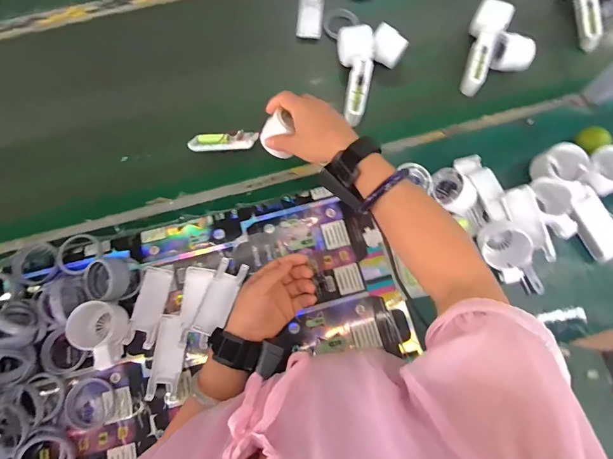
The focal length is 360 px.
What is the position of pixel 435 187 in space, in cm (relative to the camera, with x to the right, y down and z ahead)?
(18.3, -6.0, 50.6)

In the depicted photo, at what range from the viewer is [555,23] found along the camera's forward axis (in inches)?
26.63

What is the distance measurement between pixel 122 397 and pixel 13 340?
151 millimetres

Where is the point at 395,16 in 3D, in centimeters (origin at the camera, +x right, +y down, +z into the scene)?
(16.1, -38.7, 64.7)

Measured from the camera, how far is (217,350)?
42.9cm

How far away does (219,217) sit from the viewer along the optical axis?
52.9cm

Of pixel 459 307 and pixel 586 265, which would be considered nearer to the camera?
pixel 459 307

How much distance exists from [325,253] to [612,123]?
20.59 inches

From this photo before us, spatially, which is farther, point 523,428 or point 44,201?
point 44,201

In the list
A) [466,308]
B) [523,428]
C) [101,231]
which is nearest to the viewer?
[523,428]

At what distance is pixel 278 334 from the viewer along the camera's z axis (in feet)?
1.57

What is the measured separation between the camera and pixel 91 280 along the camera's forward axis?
0.49m

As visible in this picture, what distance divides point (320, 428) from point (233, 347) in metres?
0.18

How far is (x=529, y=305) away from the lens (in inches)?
19.30

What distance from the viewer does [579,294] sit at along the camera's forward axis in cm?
48.9

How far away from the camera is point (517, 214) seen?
1.622ft

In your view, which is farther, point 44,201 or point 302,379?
point 44,201

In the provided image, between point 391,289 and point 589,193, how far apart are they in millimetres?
312

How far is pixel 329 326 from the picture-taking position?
48.7cm

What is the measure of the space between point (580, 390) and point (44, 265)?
1486 millimetres

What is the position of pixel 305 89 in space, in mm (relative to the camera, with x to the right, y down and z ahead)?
(-2, -304, 774)

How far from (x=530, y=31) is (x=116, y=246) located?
0.81 metres

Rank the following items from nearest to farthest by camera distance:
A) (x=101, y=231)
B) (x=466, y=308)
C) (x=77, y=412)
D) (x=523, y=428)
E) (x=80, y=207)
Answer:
(x=523, y=428) < (x=466, y=308) < (x=77, y=412) < (x=101, y=231) < (x=80, y=207)
